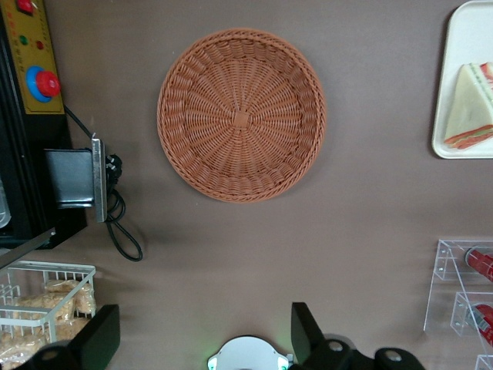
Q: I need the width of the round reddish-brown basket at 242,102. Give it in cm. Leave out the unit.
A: 28.9
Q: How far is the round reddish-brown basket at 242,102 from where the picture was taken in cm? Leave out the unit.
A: 54.8
